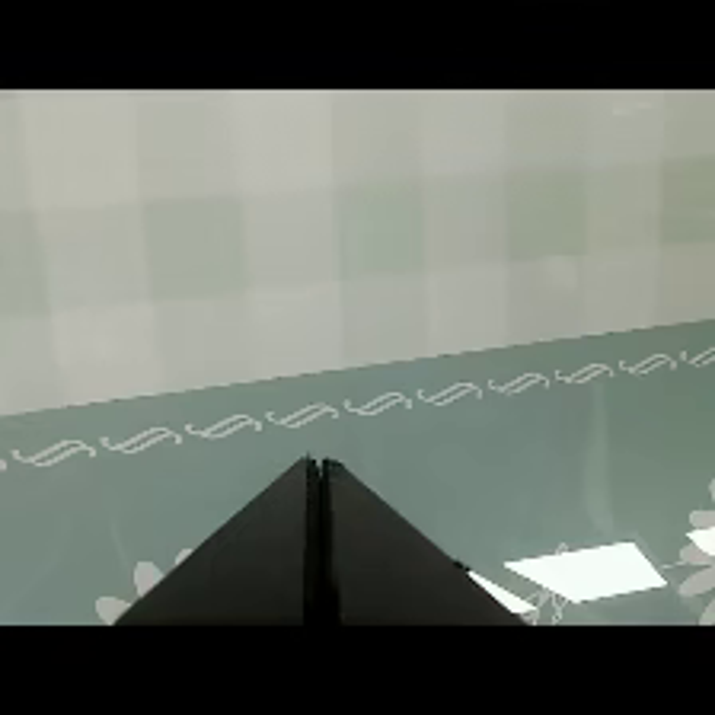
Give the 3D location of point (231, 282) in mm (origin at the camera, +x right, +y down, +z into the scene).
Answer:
(-41, -36, 311)

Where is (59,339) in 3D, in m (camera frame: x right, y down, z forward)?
(-0.107, -0.012, 0.298)

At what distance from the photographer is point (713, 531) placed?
406mm

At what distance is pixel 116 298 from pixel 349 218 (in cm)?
10.0

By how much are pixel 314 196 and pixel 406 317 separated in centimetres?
6.6

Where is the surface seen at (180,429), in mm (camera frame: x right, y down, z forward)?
(-64, 25, 319)

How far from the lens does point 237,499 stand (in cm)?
33.3

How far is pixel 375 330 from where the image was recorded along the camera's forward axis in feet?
1.09

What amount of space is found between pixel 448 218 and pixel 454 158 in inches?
1.00

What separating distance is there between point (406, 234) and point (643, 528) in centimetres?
20.1

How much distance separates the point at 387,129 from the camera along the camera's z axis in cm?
31.4

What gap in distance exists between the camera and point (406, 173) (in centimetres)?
32.0

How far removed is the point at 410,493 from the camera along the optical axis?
35.4 centimetres

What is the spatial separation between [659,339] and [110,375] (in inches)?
10.08

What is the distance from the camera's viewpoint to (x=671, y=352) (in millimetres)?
375

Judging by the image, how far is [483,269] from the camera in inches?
13.36

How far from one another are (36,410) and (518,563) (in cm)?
23.6

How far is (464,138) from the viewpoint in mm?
324
